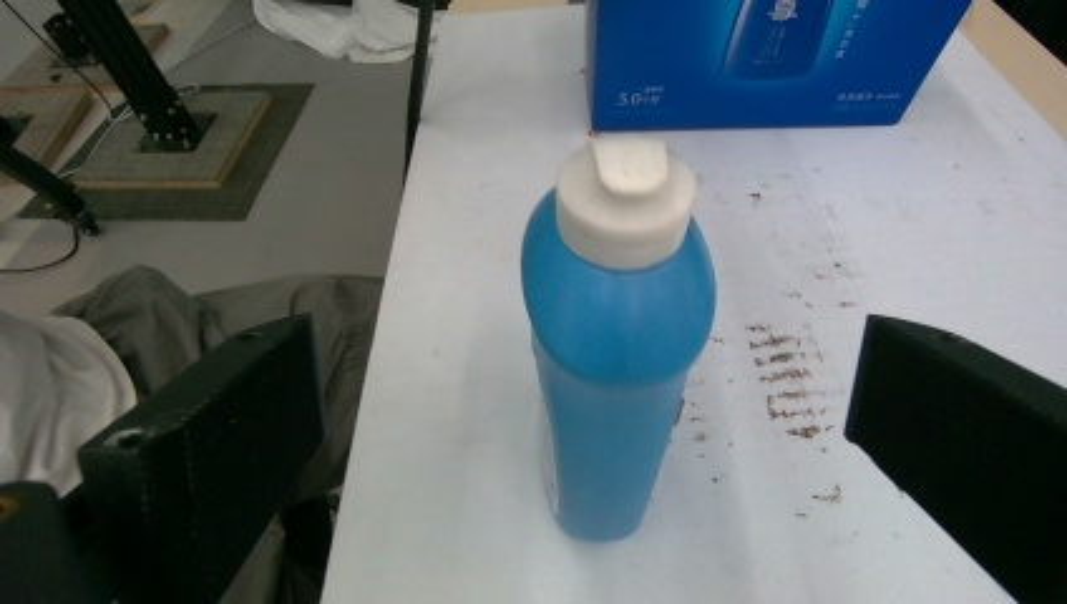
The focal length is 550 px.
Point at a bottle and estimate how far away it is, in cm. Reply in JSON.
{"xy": [617, 260], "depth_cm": 12.6}
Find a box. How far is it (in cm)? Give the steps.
Position in the image: (698, 64)
Edge pixels: (587, 65), (929, 65)
Span in the image = 929 - 587 = 342 px
Physical span ≈ 24.8 cm
Distance = focal length * physical span / span in the image = 550 * 24.8 / 342 = 39.9 cm
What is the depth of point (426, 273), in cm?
36.3
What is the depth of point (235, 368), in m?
0.07
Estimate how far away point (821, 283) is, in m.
0.34
